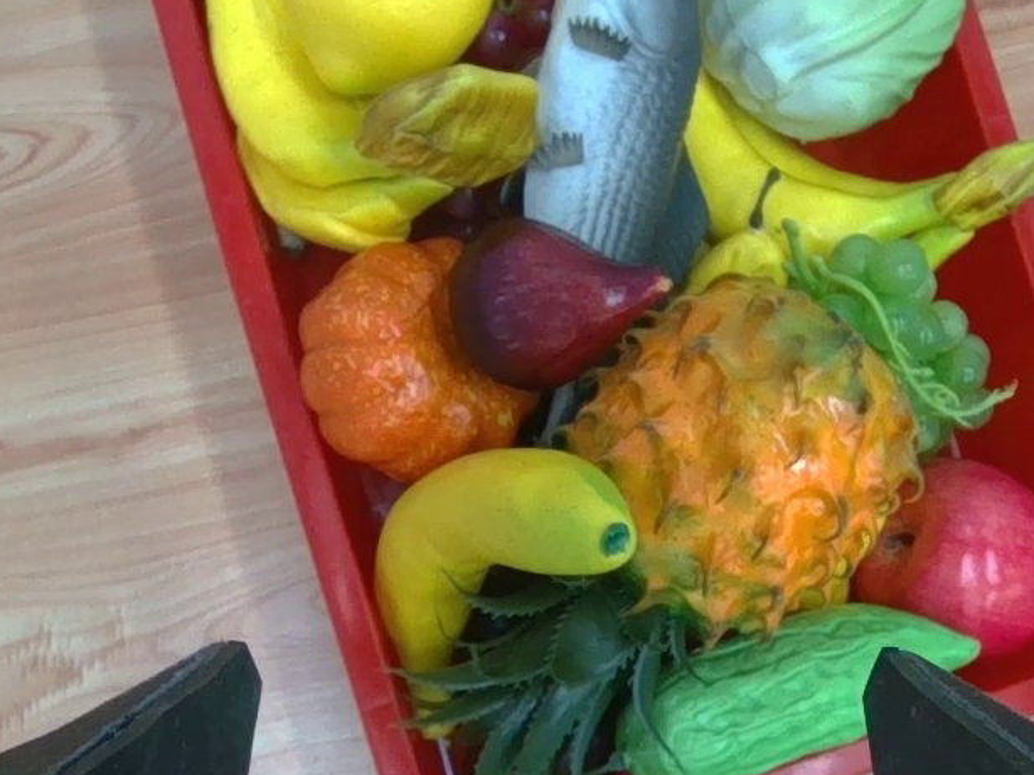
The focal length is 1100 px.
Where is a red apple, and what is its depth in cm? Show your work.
Pixel: (965, 565)
Opposite edges: (941, 624), (1008, 475)
Size in the image = √((1008 - 941)² + (624 - 475)²) = 163 px
True size ≈ 6.2 cm
Distance from the camera = focal length · true size / size in the image = 1100 · 6.2 / 163 = 41.8 cm
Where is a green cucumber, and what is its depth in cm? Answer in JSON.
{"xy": [763, 703], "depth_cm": 35.8}
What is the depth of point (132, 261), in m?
0.433
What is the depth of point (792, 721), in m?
0.360
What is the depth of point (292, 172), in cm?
35.0
